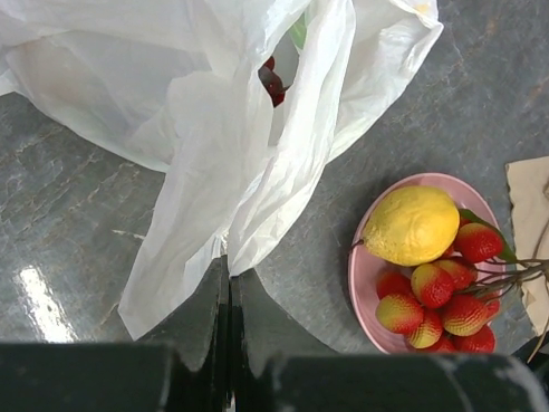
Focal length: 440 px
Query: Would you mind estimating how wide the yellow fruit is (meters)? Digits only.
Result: 0.072
